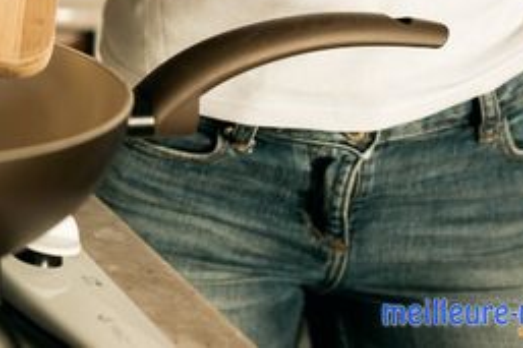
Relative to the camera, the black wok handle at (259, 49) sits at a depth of 108.0 cm.
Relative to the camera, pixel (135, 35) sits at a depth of 137.3 cm.
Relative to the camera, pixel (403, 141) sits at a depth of 131.6 cm.
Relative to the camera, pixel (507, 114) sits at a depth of 132.9 cm.
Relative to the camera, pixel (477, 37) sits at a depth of 131.4 cm.
